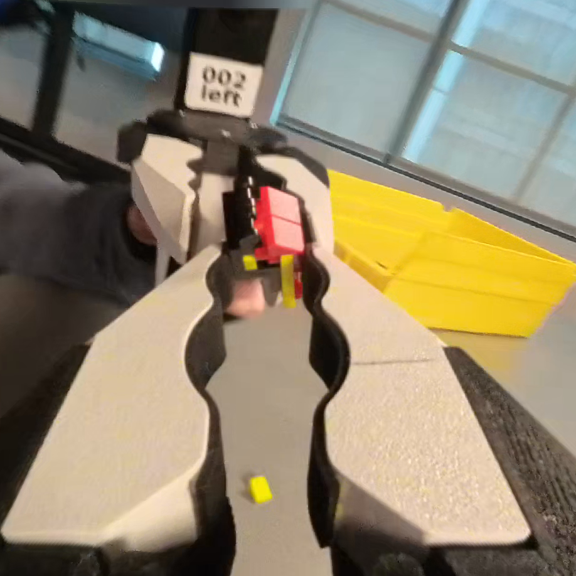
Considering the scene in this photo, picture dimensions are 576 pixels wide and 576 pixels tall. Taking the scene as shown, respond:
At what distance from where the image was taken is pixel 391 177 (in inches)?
115.30

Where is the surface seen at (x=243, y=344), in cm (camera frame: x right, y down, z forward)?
(-3.2, 4.0, 35.2)

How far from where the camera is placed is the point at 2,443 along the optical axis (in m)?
0.07

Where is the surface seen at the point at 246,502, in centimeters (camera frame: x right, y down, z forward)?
(-1.9, 9.4, 22.0)

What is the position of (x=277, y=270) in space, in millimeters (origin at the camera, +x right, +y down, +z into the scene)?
(-3, -5, 138)

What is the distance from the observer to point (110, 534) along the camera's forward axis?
6.3 centimetres

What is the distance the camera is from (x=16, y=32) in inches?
100.06

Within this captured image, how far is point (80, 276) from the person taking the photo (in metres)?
0.34

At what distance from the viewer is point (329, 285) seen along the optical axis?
0.373 ft

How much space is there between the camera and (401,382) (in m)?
0.09

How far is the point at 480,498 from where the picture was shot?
0.07m

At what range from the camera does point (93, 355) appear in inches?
3.61
